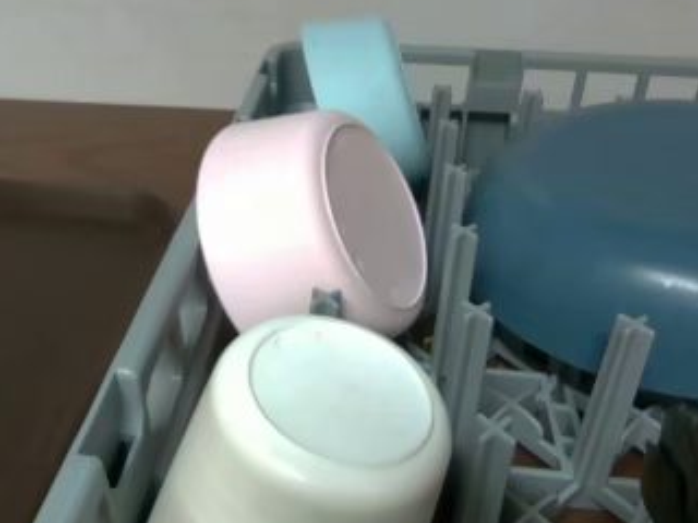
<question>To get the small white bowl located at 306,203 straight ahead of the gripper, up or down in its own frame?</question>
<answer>down</answer>
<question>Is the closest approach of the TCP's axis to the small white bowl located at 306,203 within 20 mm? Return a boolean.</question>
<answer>false</answer>
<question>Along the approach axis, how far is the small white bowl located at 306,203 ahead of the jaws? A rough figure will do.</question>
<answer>approximately 17 cm</answer>
